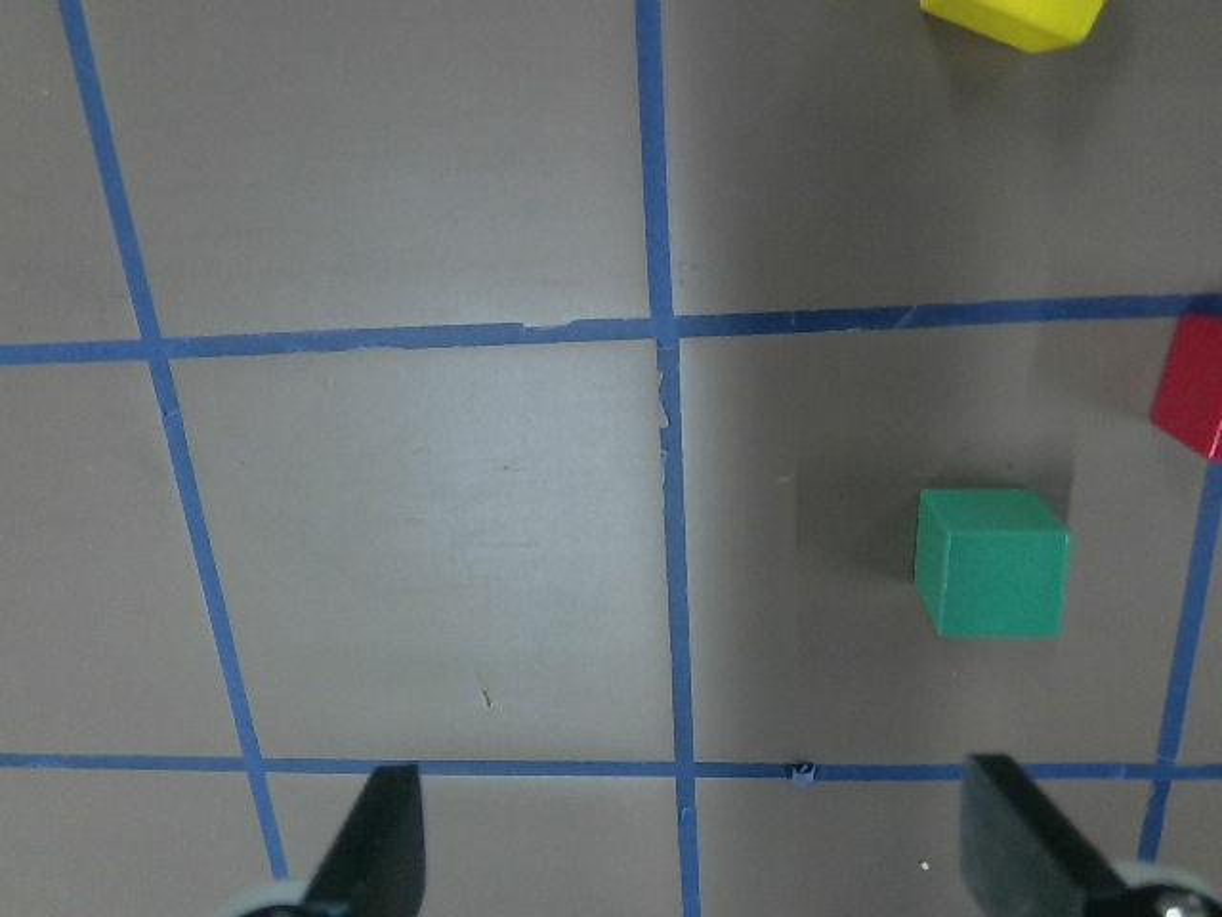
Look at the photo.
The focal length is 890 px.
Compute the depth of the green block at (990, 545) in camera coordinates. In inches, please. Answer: About 14 inches
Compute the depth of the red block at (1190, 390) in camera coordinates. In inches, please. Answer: About 14 inches
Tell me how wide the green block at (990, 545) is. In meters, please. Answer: About 0.06 meters
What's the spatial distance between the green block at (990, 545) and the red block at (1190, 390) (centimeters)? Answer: About 10 centimeters
